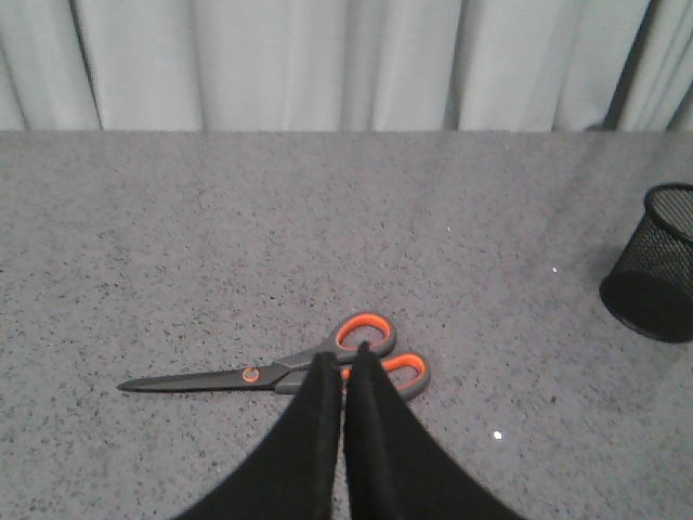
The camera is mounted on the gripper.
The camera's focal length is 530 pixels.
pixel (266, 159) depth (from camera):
56.3 cm
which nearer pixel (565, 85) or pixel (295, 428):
Pixel (295, 428)
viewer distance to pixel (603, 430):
35.3 cm
